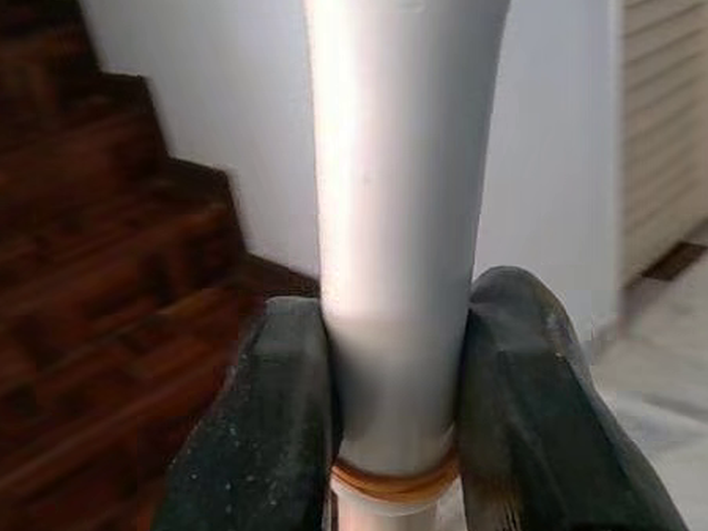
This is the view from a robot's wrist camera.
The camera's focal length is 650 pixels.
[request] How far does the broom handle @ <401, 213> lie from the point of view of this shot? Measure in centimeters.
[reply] 7.4
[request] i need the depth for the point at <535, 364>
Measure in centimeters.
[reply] 7.5
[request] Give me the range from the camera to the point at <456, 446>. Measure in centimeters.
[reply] 9.6
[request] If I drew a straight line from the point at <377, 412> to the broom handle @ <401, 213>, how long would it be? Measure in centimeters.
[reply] 3.0
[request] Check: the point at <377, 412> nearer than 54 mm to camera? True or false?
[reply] false
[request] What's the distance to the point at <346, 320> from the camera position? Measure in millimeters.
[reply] 84
